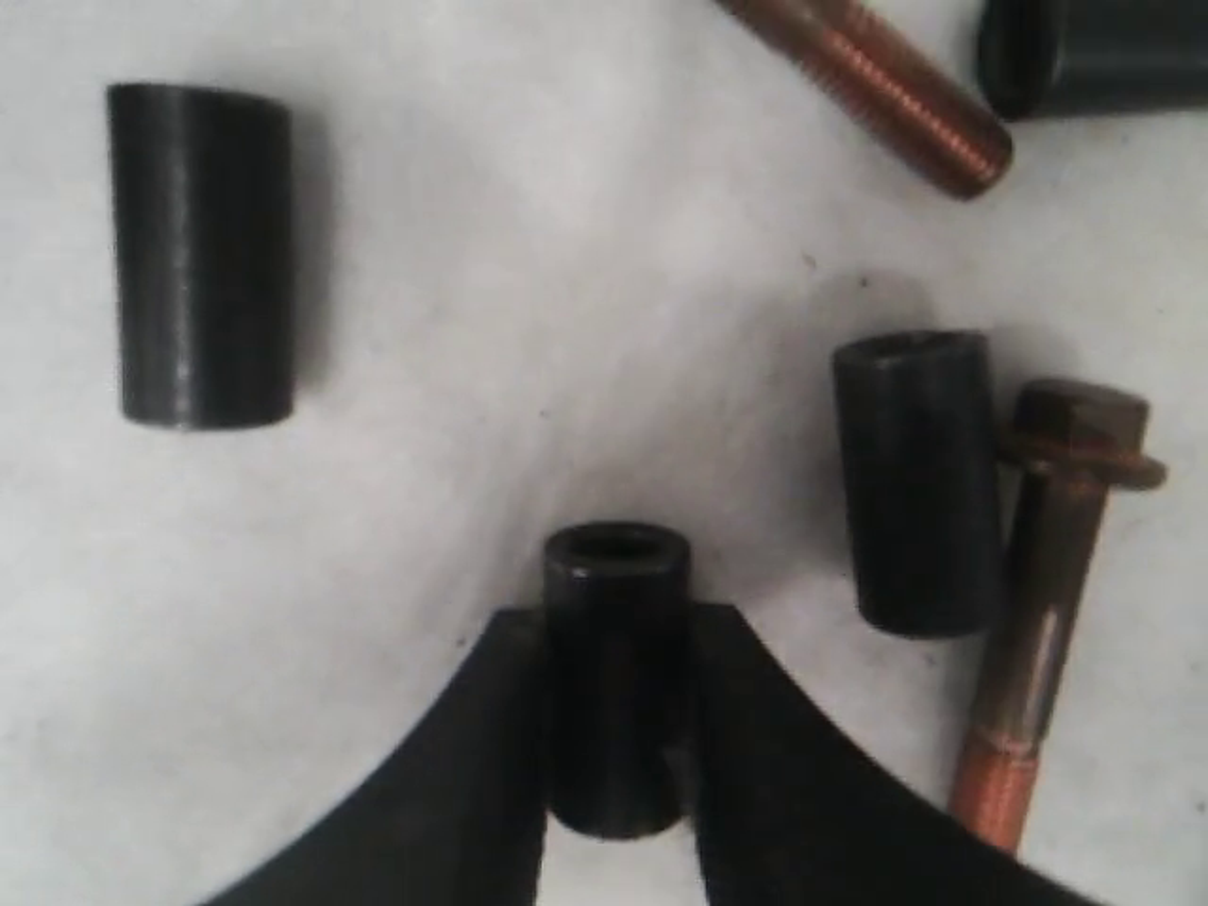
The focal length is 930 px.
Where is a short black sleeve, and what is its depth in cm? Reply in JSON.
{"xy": [620, 703], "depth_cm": 10.5}
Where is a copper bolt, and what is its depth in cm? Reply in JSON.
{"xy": [1048, 604], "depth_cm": 11.5}
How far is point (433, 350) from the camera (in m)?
0.116
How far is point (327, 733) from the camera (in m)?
0.128
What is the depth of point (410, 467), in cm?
12.0
